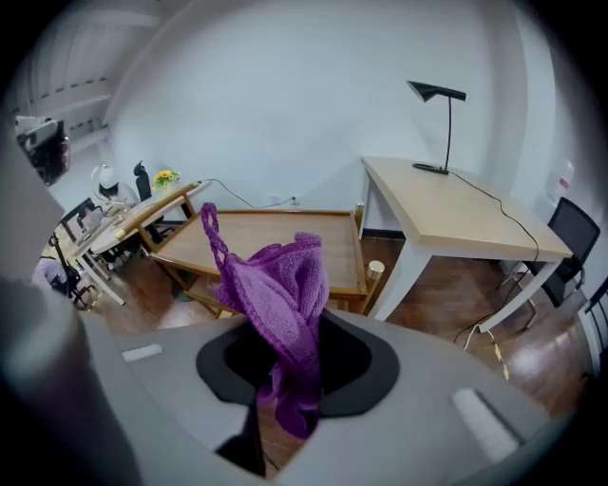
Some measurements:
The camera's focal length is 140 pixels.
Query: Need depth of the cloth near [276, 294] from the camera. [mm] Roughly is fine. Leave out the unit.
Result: 85
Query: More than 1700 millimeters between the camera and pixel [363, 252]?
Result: No.
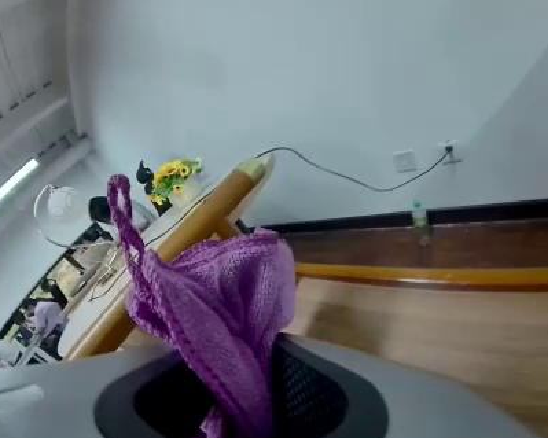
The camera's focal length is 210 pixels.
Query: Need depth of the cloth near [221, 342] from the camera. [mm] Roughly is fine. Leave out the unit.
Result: 76
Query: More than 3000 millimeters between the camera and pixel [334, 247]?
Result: No.
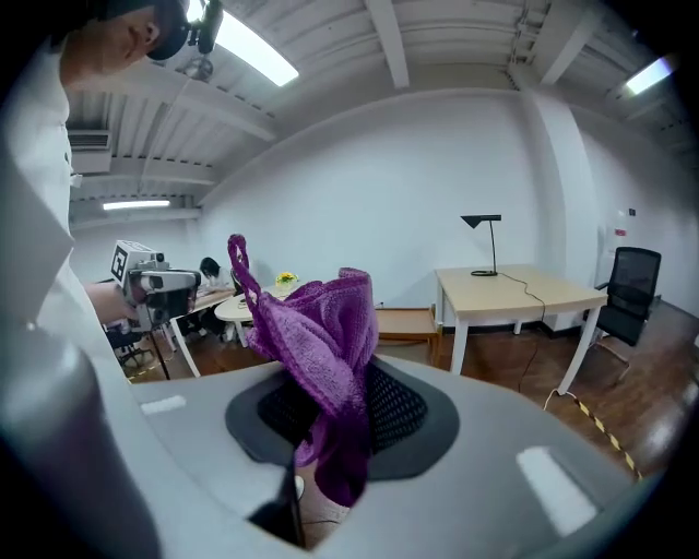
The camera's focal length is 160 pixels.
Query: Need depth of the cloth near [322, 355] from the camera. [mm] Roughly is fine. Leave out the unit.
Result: 81
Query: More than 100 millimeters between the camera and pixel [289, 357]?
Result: No.
